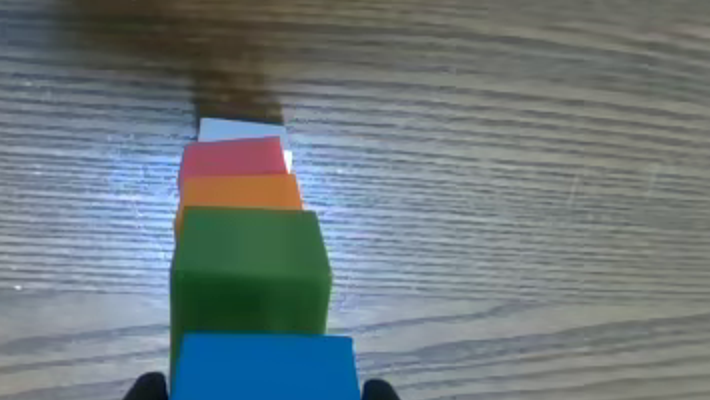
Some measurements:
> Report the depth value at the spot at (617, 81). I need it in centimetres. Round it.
22 cm
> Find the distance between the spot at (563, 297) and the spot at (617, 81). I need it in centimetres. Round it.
8 cm
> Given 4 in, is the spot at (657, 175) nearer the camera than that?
no
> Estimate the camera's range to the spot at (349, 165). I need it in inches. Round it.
8 in
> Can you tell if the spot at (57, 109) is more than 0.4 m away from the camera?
no
